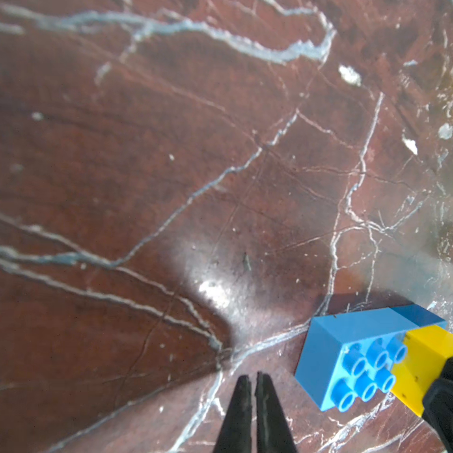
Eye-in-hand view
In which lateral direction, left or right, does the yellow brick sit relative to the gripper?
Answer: Right.
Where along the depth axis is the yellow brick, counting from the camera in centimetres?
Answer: 13.9 cm.
